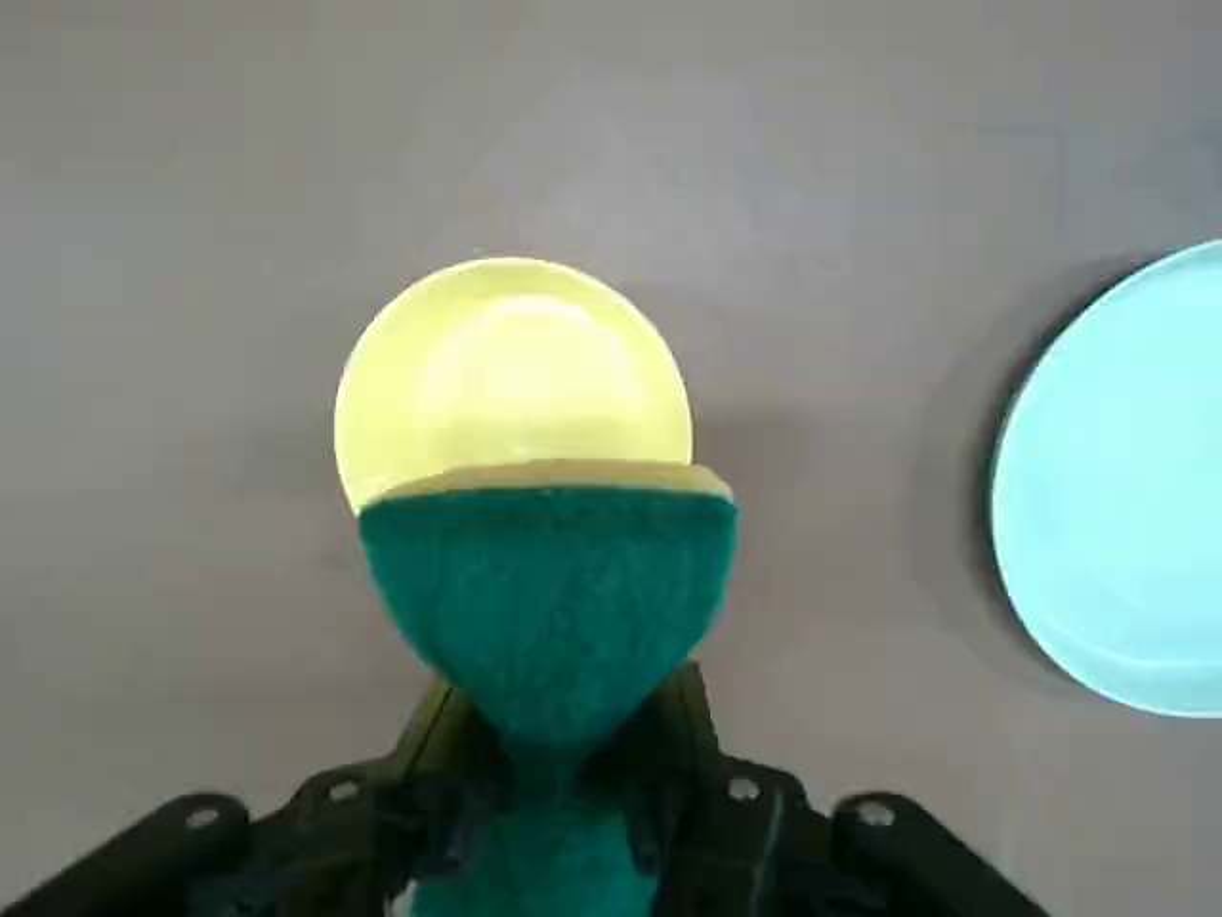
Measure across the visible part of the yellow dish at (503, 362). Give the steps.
Actual size ≈ 11.0 cm
Opposite edges: (337, 397), (667, 349)
Size in the image = √((667 - 337)² + (397 - 349)²) = 333 px
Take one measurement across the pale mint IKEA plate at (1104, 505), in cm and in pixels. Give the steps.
Actual size ≈ 15.5 cm
Opposite edges: (1105, 295), (1105, 694)
Size in the image = 694 - 295 = 399 px
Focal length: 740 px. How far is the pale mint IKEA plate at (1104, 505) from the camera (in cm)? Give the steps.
Distance = focal length × actual size / size in the image = 740 × 15.5 / 399 = 28.7 cm
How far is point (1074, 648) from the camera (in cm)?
29.2
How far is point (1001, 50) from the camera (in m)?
0.265
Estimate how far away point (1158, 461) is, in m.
0.288
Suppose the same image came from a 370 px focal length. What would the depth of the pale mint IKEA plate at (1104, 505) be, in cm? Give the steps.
Distance = focal length × actual size / size in the image = 370 × 15.5 / 399 = 14.4 cm
